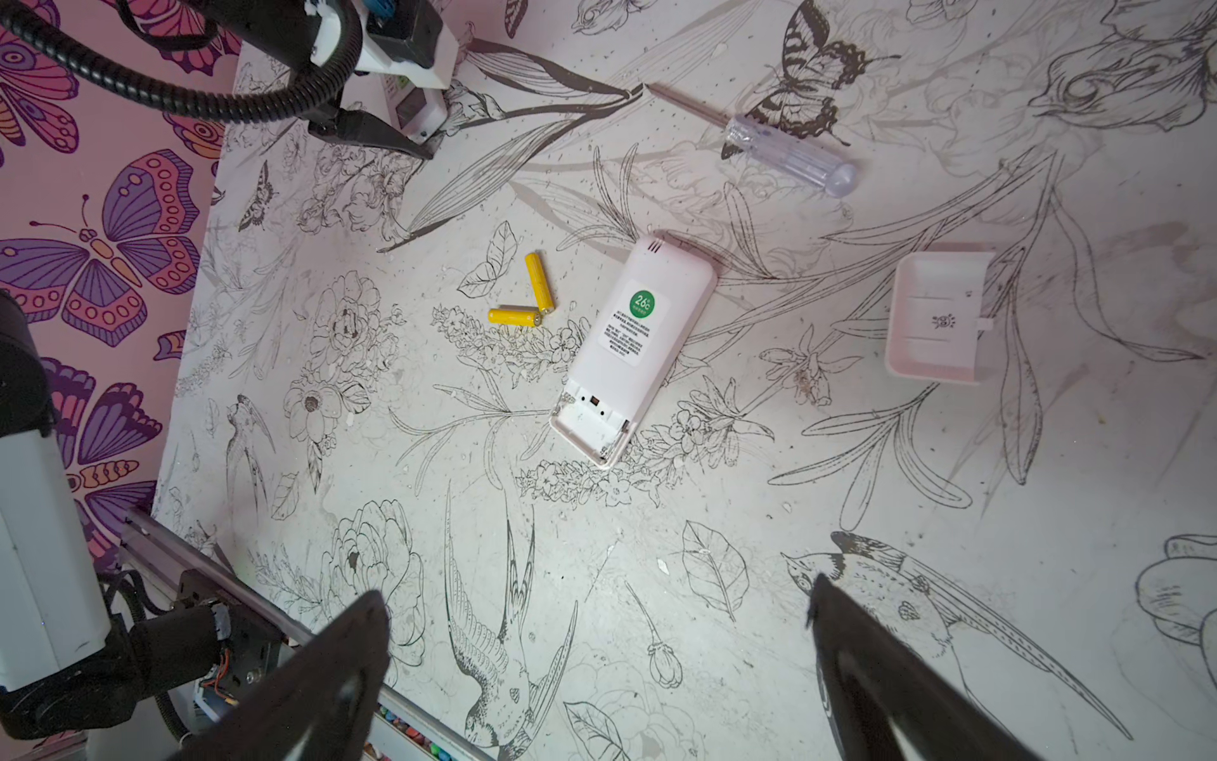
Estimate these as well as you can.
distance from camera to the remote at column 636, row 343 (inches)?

~9.8in

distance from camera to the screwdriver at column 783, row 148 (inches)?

~9.0in

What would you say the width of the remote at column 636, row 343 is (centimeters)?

~5.2cm

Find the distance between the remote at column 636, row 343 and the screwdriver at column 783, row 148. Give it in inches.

~4.9in

